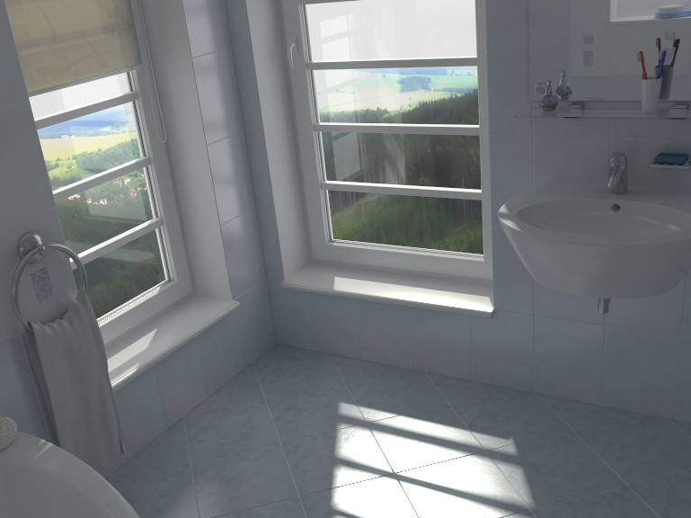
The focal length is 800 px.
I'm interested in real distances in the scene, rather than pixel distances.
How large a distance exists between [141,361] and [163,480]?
44cm

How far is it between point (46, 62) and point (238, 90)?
83 cm

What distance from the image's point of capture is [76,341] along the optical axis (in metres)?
2.55

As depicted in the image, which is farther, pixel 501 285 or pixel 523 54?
pixel 501 285

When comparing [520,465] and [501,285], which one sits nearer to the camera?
[520,465]

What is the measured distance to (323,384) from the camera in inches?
130

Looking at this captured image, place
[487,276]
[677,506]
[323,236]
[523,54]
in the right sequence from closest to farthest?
[677,506] < [523,54] < [487,276] < [323,236]

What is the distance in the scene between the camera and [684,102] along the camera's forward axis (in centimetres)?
244

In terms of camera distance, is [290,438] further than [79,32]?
Yes

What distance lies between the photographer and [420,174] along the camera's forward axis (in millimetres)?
3222

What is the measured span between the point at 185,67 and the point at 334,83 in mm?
611

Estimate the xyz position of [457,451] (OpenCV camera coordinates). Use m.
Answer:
(0.39, 0.67, 2.78)

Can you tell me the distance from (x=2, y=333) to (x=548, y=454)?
182cm

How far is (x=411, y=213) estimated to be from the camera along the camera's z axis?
331cm

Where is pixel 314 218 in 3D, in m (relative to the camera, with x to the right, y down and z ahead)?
(-0.14, -0.18, 3.55)

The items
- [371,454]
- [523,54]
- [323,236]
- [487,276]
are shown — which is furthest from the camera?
[323,236]

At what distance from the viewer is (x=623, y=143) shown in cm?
258

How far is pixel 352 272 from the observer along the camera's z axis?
3.52 m

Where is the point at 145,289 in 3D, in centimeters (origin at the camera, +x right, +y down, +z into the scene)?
(-81, 12, 319)

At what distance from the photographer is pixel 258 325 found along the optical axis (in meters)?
3.54

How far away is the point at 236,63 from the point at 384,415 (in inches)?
59.5

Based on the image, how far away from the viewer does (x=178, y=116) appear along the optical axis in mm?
3136

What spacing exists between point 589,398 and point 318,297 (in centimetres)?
118
